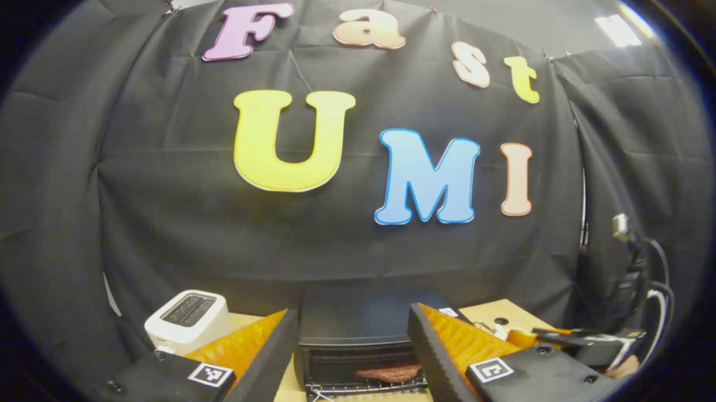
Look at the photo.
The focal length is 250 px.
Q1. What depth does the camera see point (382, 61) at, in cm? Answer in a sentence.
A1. Measured from the camera, point (382, 61) is 68.8cm away.

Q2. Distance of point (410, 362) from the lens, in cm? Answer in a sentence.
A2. The z-distance from the camera to point (410, 362) is 41.3cm.

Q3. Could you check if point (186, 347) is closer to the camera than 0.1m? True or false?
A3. False.

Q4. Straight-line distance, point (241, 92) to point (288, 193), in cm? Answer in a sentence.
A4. The distance from point (241, 92) to point (288, 193) is 38.9cm.

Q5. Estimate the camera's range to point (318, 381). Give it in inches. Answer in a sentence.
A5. The camera is separated from point (318, 381) by 14.5in.

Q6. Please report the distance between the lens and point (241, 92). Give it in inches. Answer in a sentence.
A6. Point (241, 92) sits 24.3in from the camera.

